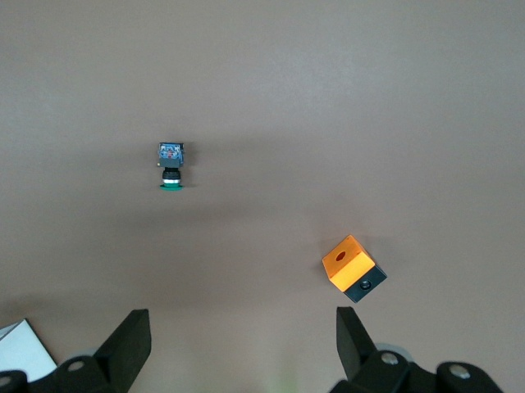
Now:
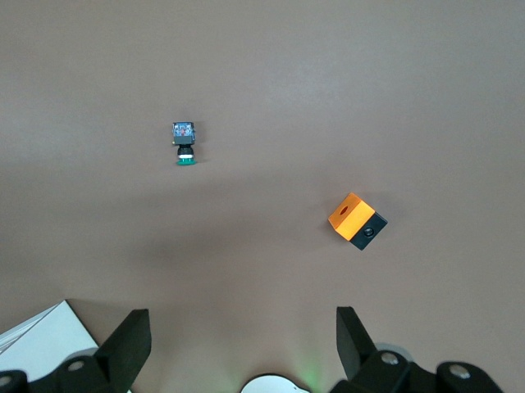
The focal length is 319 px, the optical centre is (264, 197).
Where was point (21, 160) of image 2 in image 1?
out of view
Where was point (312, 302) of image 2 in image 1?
[296, 343]
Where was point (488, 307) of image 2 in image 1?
[480, 363]
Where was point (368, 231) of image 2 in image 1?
[365, 283]
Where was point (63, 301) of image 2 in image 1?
[23, 320]
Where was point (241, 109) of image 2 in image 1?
[238, 133]
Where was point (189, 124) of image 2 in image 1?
[177, 146]
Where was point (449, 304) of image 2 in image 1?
[439, 356]
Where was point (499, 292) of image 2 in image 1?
[493, 350]
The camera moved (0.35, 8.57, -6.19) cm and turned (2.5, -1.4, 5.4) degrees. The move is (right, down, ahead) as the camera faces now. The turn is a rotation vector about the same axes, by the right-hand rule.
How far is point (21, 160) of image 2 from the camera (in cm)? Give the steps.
Match in image 1: out of view, so can't triangulate
Depth by eye ≈ 61.5 cm
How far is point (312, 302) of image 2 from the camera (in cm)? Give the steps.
Match in image 1: (296, 343)
Lens distortion: small
Corrected for the turn = (296, 343) rotated by (-2.5, 1.4, -5.4) degrees = (319, 357)
Parallax in y = 357 − 302 = 55 px
Pixels from centre = 357 − 197 = 160 px
Depth = (focal length × move down − pixels from centre × move ahead) / parallax = (319 × 8.57 − 160 × (-6.19)) / 55 = (2733.83 − (-990.4)) / 55 = 3724.23 / 55 = 67.7 cm
